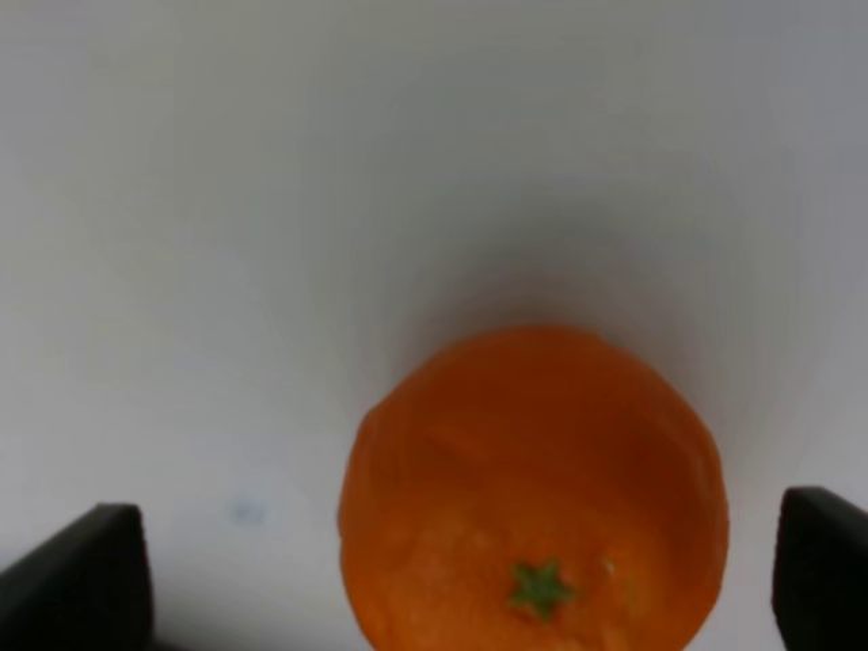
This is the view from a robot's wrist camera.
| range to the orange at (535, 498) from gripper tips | 2.4 cm |
